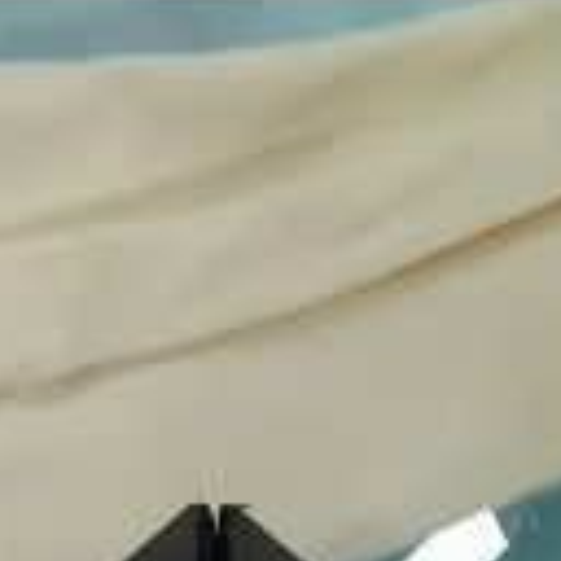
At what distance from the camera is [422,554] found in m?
0.39

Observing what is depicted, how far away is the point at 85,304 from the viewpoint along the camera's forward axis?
1.058ft

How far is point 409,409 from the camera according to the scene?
401 millimetres

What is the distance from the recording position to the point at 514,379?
438 millimetres

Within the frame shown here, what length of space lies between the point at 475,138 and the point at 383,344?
104mm

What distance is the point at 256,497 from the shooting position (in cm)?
35.0

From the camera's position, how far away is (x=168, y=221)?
348 millimetres

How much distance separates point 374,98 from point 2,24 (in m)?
0.15

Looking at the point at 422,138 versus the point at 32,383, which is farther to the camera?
the point at 422,138

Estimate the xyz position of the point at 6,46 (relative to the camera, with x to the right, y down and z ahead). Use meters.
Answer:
(-0.083, -0.071, 0.323)

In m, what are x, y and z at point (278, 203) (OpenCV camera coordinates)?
(-0.001, -0.027, 0.378)

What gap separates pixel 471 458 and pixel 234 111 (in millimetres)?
165

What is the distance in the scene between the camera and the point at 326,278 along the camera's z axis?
0.39 meters

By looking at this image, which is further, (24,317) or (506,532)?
(506,532)

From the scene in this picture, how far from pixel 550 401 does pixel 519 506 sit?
48mm

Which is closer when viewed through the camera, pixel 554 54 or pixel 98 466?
pixel 98 466

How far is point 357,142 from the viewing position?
16.07 inches

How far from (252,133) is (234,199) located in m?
0.03

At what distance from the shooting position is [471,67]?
0.45m

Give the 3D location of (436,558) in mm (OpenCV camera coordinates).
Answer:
(60, 106, 398)

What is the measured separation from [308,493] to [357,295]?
7.8 centimetres
